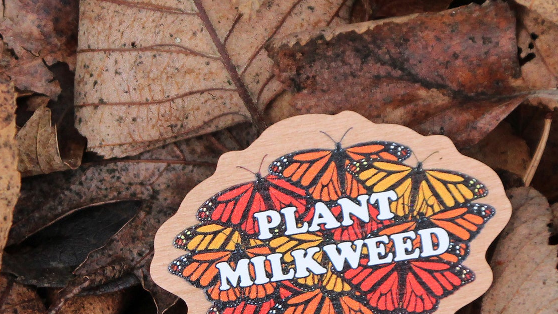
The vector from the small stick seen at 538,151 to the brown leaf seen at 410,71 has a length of 3.2 cm.
